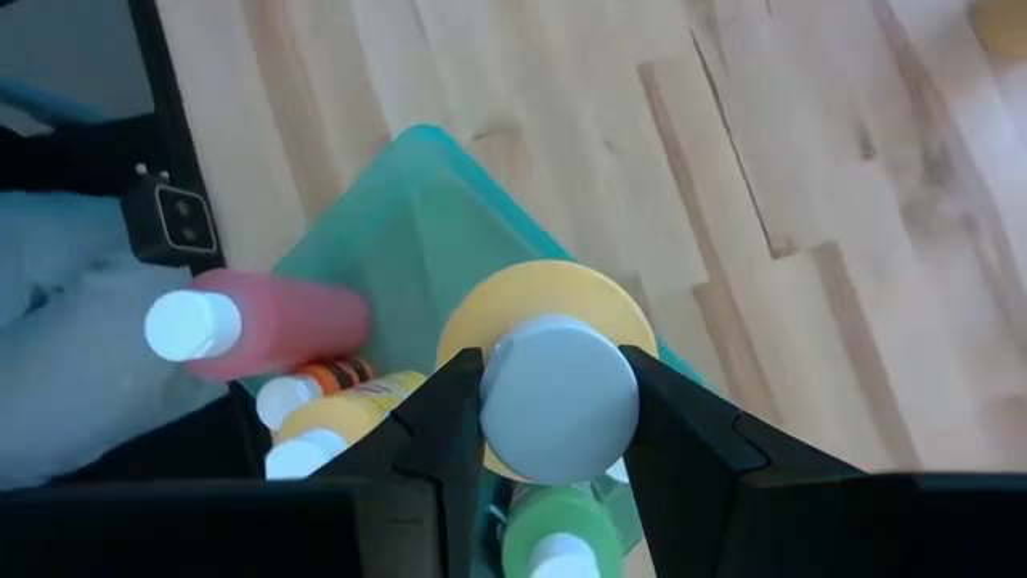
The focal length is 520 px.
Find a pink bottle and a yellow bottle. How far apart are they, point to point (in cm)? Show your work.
Pink bottle: at (247, 323), depth ≈ 22.2 cm
Yellow bottle: at (329, 424), depth ≈ 21.7 cm
Gap in the image plane ≈ 5.6 cm
Depth gap = 22.2 - 21.7 = 0.5 cm
Straight-line distance = √(gap in the image plane² + depth gap²) = √(5.6² + 0.5²) = 5.6 cm
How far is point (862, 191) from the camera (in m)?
0.34
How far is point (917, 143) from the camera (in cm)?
34.2
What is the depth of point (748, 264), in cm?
34.5
